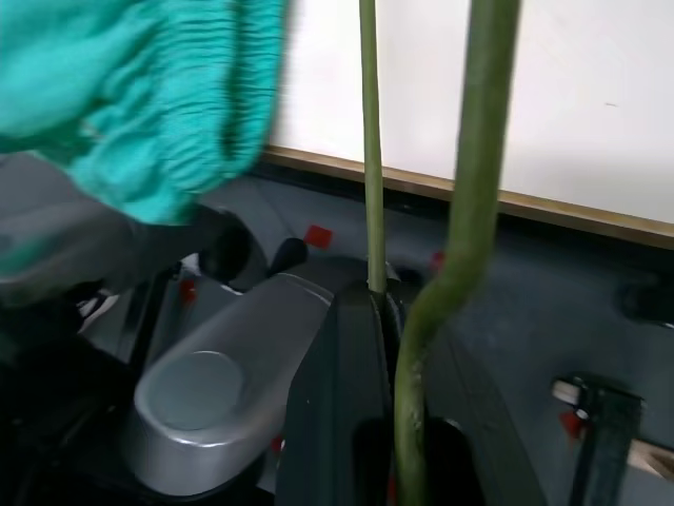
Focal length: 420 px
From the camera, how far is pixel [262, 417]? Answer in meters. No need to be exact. 0.24 m
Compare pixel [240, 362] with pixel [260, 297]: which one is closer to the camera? Pixel [240, 362]
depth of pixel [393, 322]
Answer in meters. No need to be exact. 0.08 m
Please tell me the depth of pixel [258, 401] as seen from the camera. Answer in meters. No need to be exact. 0.24 m
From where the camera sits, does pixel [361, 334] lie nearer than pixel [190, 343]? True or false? True
